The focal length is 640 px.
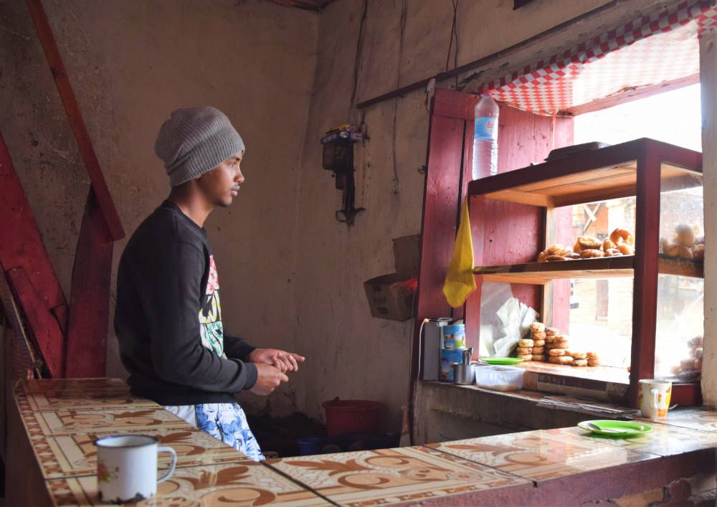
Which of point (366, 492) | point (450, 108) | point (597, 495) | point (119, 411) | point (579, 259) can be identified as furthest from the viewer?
point (450, 108)

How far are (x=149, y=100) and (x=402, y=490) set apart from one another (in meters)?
4.03

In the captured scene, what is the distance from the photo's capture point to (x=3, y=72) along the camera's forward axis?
407 centimetres

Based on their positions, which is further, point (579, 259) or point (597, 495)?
point (579, 259)

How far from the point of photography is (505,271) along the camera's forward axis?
3.03 m

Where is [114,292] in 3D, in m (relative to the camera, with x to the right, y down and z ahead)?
(-1.68, 0.27, 4.42)

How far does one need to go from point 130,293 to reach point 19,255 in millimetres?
1475

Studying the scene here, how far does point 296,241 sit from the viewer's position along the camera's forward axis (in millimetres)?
5141

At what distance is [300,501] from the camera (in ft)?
3.63

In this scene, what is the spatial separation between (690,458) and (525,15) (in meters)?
2.33

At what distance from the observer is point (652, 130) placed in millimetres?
3320

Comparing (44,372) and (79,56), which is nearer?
(44,372)

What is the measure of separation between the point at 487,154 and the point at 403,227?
2.43 feet

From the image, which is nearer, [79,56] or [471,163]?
[471,163]

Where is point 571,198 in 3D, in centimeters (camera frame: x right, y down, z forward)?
(114, -29, 343)

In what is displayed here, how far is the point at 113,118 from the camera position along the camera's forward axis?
4.45 m

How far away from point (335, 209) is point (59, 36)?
217 cm

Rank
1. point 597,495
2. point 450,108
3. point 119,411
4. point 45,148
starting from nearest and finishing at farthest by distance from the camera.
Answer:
point 597,495 < point 119,411 < point 450,108 < point 45,148

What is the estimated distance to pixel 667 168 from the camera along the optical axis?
2461 millimetres

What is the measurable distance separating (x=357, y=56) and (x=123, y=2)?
1.67 metres

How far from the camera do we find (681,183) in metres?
2.52

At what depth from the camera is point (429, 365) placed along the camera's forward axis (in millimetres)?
3191

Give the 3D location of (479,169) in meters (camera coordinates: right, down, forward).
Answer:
(0.64, -0.45, 3.43)
